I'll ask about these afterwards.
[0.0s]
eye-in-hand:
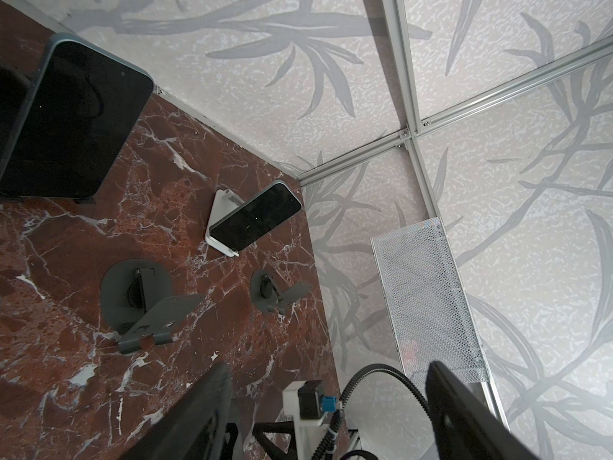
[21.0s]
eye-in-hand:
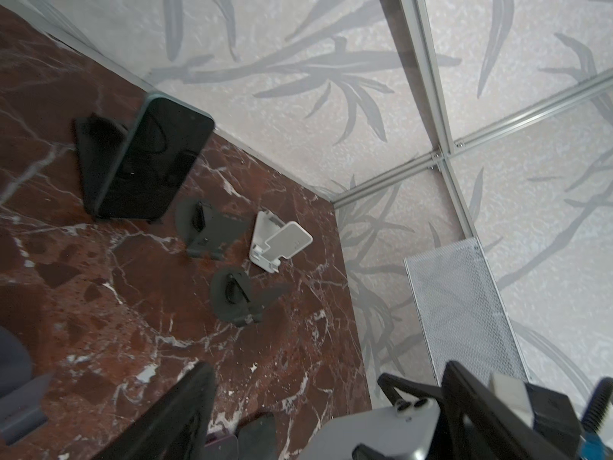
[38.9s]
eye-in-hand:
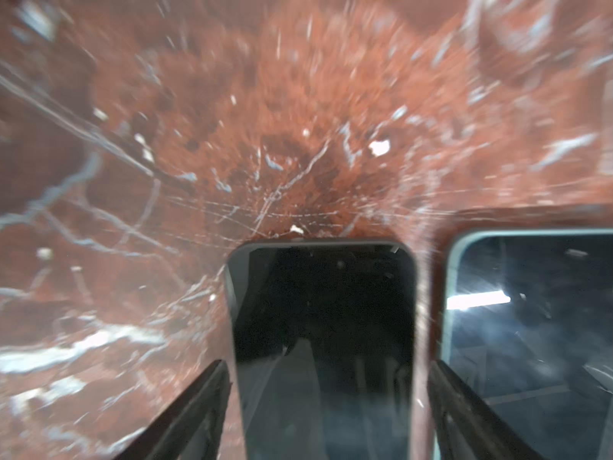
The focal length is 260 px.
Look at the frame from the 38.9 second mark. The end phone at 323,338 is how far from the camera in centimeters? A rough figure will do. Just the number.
10

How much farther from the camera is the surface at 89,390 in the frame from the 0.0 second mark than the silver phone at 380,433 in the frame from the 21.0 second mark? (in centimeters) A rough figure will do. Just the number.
6

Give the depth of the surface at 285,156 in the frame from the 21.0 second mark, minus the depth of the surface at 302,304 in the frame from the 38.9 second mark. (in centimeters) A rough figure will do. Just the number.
57

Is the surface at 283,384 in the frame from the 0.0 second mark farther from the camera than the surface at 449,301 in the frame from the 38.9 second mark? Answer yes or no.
Yes.

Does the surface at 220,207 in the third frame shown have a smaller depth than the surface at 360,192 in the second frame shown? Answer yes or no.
Yes.

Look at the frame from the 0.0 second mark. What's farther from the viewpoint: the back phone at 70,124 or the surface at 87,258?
surface at 87,258

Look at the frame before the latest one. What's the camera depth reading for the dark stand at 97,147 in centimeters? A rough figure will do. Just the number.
33

